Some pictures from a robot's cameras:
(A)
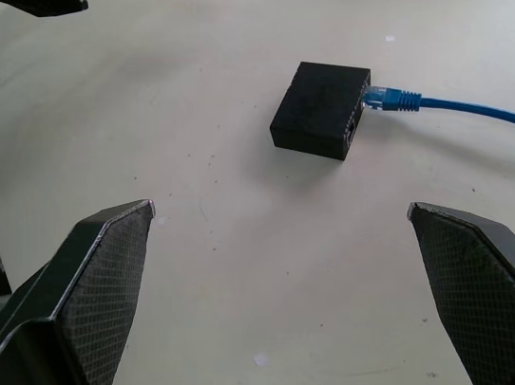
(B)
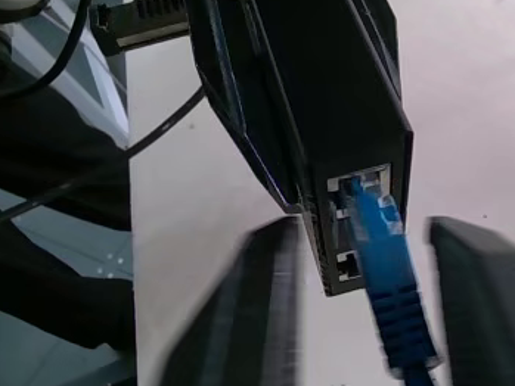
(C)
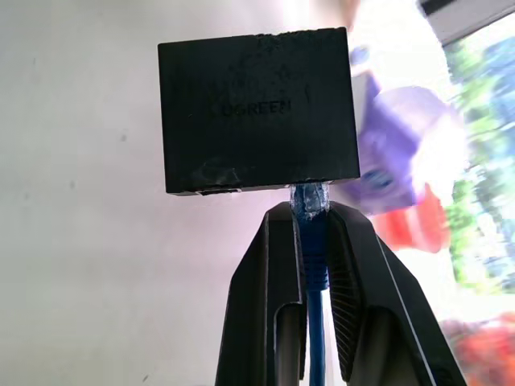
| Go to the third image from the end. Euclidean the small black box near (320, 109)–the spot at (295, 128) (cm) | 1.8 |
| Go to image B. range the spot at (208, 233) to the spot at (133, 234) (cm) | 5.0 |
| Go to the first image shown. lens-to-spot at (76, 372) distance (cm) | 6.1 |
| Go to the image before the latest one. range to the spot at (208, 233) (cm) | 29.1 |
